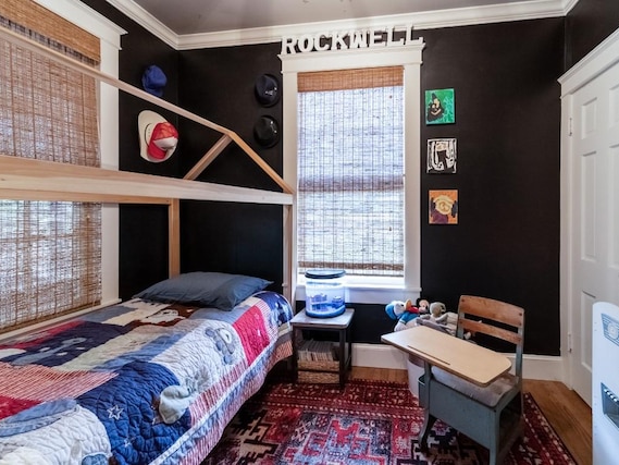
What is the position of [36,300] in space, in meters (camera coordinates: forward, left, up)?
(2.08, 1.48, -0.37)

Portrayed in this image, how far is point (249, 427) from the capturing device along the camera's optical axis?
2.18 m

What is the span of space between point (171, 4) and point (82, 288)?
80.1 inches

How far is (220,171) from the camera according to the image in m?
3.29

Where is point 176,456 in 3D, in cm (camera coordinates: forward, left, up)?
(143, 49, -83)

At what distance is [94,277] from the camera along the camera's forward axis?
245 cm

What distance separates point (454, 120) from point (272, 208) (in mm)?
1551

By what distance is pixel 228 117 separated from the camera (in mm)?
3257

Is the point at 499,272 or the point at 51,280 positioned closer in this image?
the point at 51,280

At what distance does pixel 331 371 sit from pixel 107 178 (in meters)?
2.02

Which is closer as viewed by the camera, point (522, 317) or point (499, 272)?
point (522, 317)

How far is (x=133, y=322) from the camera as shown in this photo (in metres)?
2.10

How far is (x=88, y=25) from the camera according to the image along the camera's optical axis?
2.35m

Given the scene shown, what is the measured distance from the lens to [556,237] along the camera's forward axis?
9.12 feet

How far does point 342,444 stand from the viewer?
2.02 m

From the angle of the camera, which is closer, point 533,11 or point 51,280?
point 51,280

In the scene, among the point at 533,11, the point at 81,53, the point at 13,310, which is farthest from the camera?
the point at 533,11

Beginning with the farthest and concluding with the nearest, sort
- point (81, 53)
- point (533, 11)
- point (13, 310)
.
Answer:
1. point (533, 11)
2. point (81, 53)
3. point (13, 310)

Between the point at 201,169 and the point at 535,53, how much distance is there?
259 centimetres

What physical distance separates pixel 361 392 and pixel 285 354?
57 centimetres

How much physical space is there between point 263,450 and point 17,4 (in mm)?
2575

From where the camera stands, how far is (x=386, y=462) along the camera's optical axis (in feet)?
6.18

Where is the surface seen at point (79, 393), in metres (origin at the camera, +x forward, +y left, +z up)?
(1.30, 0.78, -0.55)
